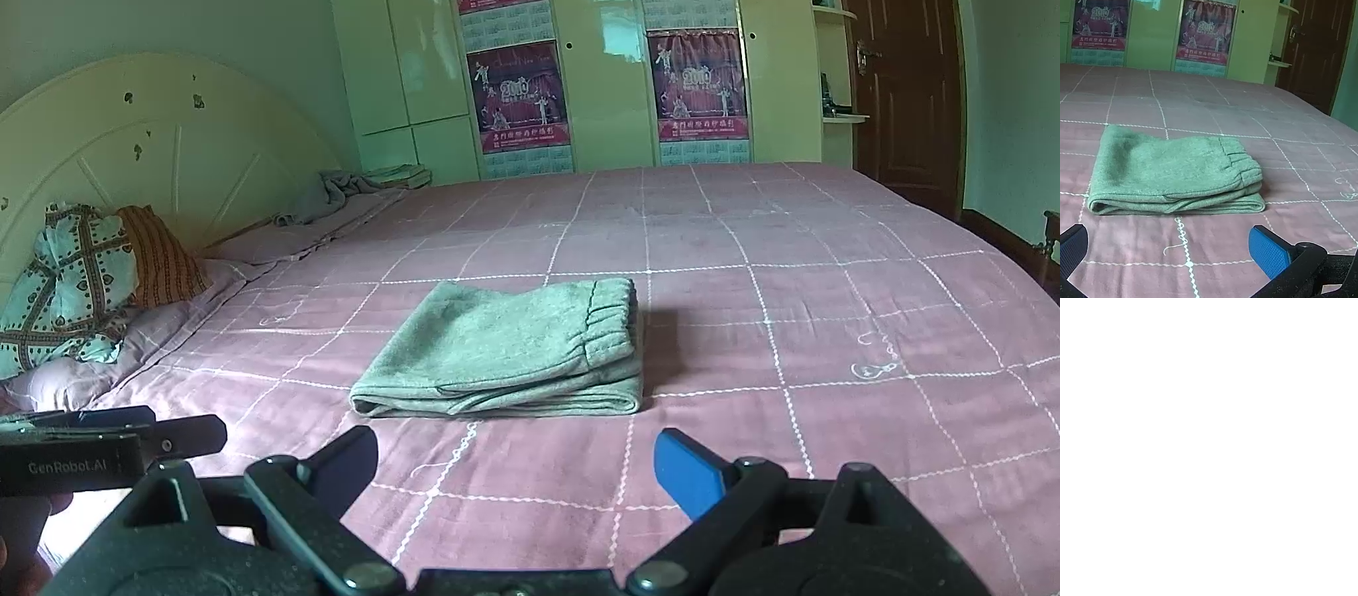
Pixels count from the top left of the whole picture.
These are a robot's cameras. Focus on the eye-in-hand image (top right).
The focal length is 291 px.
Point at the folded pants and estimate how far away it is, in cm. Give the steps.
Position in the image: (1175, 178)
Endpoints: (1093, 170), (1262, 170)
Apparent span = 1262 - 1093 = 169 px
Actual span ≈ 29.6 cm
Distance from the camera = focal length × actual span / apparent span = 291 × 29.6 / 169 = 51.0 cm
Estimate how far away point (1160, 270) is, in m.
0.35
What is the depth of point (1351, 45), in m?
2.51
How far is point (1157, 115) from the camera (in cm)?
86.7
